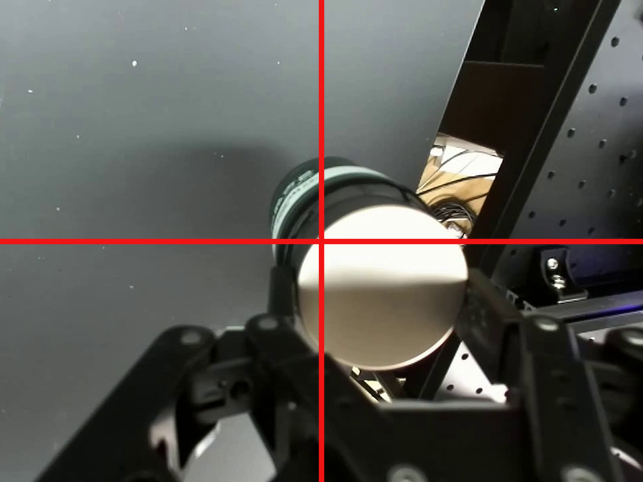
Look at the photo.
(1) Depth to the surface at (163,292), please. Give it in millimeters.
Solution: 339
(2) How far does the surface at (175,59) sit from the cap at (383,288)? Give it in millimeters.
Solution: 211
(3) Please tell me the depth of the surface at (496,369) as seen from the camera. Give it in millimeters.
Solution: 140
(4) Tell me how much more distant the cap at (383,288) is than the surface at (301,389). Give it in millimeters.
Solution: 68
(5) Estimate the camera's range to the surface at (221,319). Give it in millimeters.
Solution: 360
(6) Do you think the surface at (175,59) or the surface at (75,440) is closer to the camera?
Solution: surface at (75,440)
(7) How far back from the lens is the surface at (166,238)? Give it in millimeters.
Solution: 326
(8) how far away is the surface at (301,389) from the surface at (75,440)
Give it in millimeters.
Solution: 40
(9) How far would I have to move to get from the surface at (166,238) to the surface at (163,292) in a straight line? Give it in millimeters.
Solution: 40
